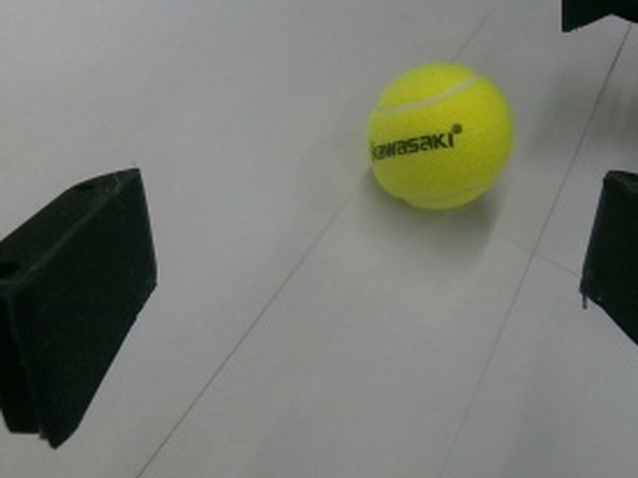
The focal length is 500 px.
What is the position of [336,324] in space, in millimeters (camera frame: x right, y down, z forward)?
(8, 36, 214)

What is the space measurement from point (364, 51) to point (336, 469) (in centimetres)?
24.8

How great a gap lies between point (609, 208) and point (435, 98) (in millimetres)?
132

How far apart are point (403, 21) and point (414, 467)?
11.22 inches

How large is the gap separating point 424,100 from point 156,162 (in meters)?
0.13

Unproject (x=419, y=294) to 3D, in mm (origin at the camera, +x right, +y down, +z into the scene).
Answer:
(46, 25, 226)

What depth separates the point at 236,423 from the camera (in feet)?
0.61

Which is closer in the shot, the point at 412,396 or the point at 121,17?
the point at 412,396

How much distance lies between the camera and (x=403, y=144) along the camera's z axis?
0.693 ft

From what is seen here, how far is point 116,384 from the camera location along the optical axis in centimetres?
19.0

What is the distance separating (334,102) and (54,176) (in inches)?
5.93

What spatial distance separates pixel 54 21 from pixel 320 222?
0.21m

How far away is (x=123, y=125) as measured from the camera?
26.1 centimetres

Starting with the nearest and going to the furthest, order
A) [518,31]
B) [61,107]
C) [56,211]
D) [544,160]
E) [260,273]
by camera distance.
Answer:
[56,211] → [260,273] → [61,107] → [544,160] → [518,31]

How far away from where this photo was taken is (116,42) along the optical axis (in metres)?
0.30

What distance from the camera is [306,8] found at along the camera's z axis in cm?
33.9

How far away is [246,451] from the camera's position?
0.18 m

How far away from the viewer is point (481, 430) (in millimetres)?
195

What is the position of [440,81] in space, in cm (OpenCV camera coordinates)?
(5.1, -6.6, 21.0)

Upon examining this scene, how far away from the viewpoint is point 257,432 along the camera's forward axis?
0.19m

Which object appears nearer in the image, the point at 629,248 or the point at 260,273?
the point at 629,248

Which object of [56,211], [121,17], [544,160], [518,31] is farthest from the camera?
[518,31]
